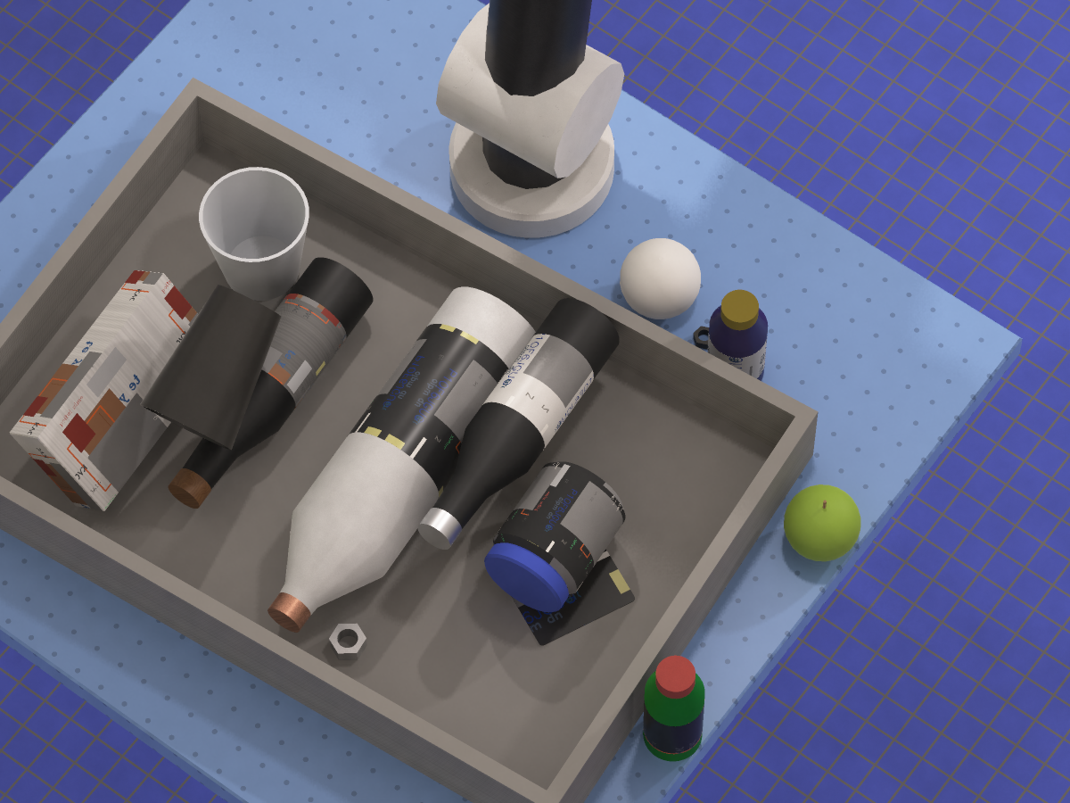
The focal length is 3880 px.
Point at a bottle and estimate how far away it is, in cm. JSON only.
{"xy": [398, 454], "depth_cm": 304.2}
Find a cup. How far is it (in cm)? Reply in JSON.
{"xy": [256, 230], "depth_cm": 322.6}
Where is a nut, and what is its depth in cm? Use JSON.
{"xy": [348, 632], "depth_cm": 305.8}
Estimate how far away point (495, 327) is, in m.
3.096
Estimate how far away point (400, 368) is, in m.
3.096
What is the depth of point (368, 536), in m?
3.019
